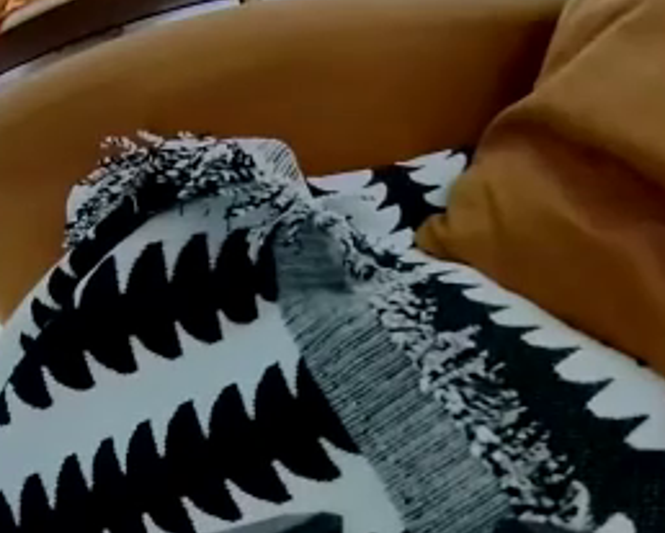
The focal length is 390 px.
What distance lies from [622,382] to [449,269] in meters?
0.092

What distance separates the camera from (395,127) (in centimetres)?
29.0

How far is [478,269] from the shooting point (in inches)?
6.69

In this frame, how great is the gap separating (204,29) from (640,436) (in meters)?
0.316

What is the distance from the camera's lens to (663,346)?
0.096 metres

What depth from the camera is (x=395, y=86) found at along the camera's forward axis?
0.277 meters

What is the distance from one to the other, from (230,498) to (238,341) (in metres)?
0.058

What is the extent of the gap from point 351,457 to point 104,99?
253 mm

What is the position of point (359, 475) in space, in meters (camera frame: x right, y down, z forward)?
(0.006, 0.063, 0.107)

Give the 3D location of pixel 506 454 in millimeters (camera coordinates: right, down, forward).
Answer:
(50, 55, 97)

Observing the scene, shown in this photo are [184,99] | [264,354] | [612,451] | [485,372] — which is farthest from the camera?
[184,99]

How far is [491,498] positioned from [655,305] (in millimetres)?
82

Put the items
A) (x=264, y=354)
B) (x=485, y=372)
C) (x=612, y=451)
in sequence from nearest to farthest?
(x=612, y=451), (x=485, y=372), (x=264, y=354)

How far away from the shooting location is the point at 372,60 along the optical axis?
10.45 inches

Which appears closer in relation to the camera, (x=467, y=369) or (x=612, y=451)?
(x=612, y=451)

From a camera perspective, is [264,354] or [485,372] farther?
[264,354]

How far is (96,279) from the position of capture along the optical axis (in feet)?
0.489

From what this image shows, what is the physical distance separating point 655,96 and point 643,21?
0.130 ft

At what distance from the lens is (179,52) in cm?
23.9

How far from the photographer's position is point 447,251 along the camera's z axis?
0.192 meters

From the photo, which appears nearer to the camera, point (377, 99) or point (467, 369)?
point (467, 369)

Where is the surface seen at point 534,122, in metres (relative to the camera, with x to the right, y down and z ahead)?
(0.086, -0.067, 0.154)

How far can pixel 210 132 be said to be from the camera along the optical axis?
0.257 metres
